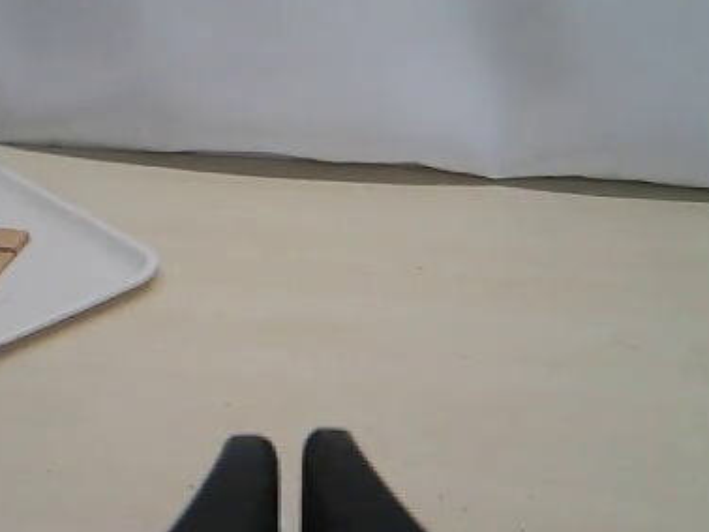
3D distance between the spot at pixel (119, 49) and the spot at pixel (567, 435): 42.1 cm
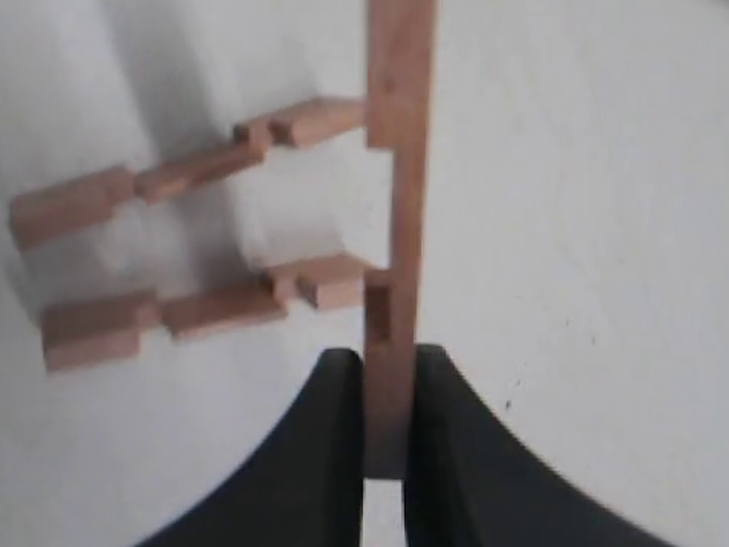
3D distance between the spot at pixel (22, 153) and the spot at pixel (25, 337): 4.2 cm
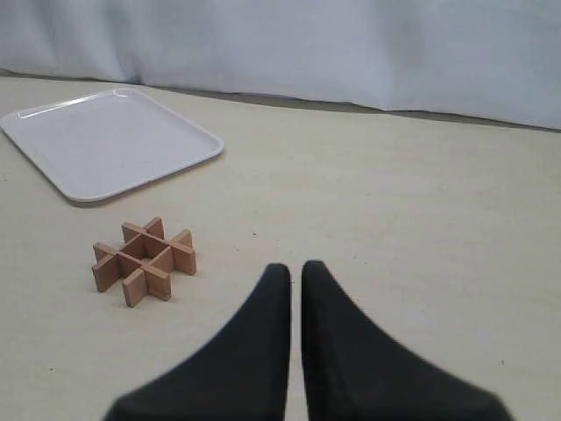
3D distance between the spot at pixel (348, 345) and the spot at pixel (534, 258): 41.2 cm
